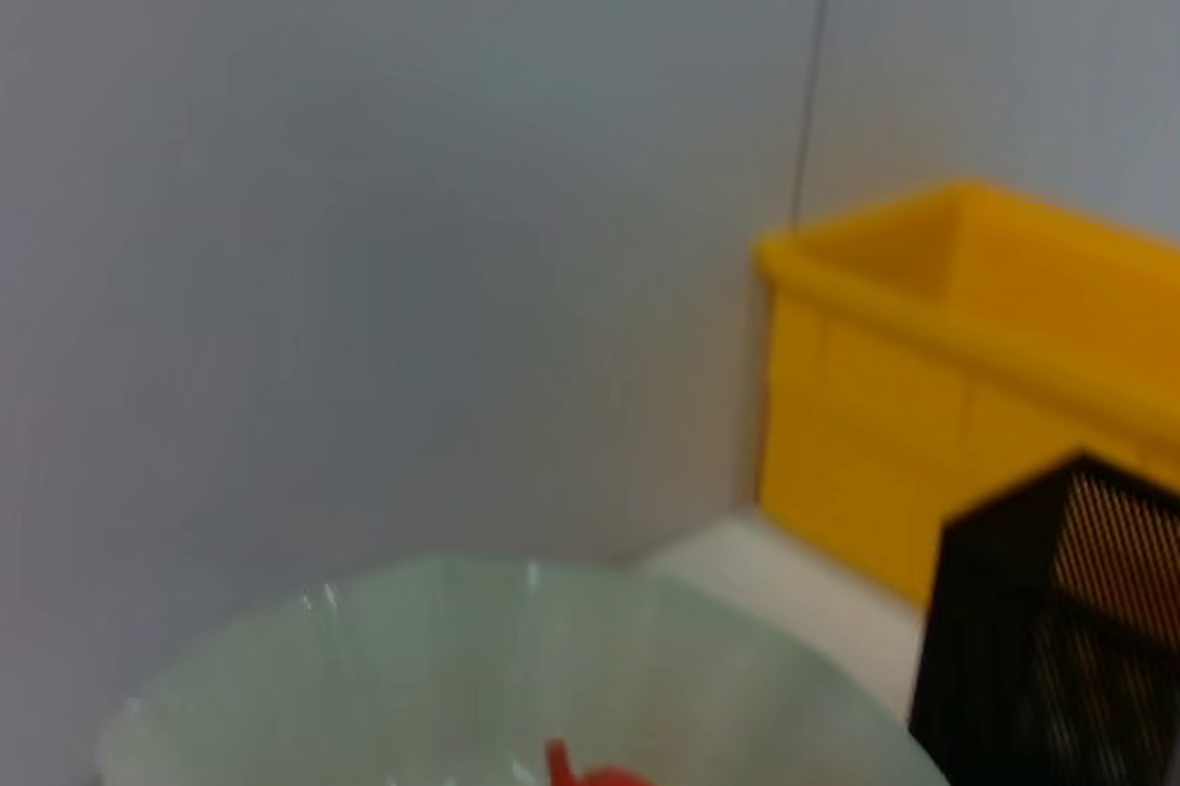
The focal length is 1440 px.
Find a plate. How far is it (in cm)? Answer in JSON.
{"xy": [302, 675], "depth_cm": 41.9}
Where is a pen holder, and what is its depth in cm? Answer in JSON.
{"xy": [1100, 699], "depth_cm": 36.0}
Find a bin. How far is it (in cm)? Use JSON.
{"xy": [1017, 343], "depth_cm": 48.1}
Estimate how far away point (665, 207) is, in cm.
51.7
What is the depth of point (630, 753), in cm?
43.2
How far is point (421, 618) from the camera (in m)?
0.438
